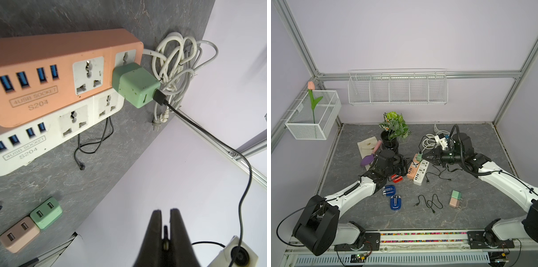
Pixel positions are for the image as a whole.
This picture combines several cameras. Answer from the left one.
In this picture, how far from the camera is the smooth plastic orange power strip at (38, 76)?
(A) 0.130 m
(B) 0.247 m
A
Of pixel (74, 204) and the scuffed white power strip at (15, 147), which is a longer way from the camera?
(A) the scuffed white power strip at (15, 147)
(B) pixel (74, 204)
B
I want the one farther from the camera, pixel (152, 65) or the green charger at (134, 84).
(A) pixel (152, 65)
(B) the green charger at (134, 84)
A
How far away does pixel (230, 127) sit from the point where this was shot?
(A) 0.936 m
(B) 0.619 m
(C) 0.409 m
B
Quick one: depth of pixel (260, 106)?
(A) 0.449 m
(B) 0.314 m
A
I'd like the distance from the camera to pixel (12, 73).
(A) 0.227 m
(B) 0.115 m
B
